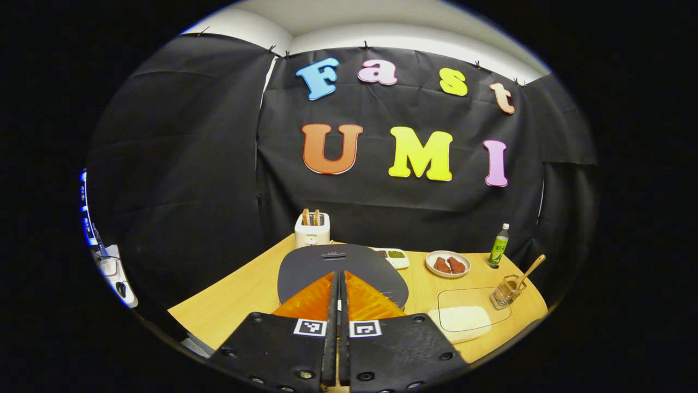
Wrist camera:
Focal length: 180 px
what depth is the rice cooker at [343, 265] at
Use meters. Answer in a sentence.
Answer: The distance from the camera to the rice cooker at [343, 265] is 0.296 meters.
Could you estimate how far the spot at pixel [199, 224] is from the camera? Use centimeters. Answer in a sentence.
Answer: The spot at pixel [199, 224] sits 59.8 centimeters from the camera.
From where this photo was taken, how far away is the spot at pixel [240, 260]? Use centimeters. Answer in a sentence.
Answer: The depth of the spot at pixel [240, 260] is 82.5 centimeters.
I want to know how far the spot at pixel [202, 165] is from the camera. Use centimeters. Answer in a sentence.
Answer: Along the camera's viewing axis, the spot at pixel [202, 165] is 57.6 centimeters out.
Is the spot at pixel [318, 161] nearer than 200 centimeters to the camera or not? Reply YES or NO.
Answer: YES
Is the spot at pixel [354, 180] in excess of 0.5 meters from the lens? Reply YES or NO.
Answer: YES
